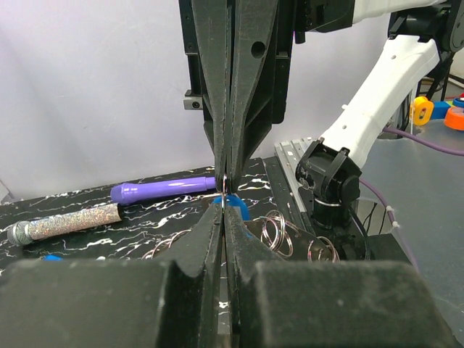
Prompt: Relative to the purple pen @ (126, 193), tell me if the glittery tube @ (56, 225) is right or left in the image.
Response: left

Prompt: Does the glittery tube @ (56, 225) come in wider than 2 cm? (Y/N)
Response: Y

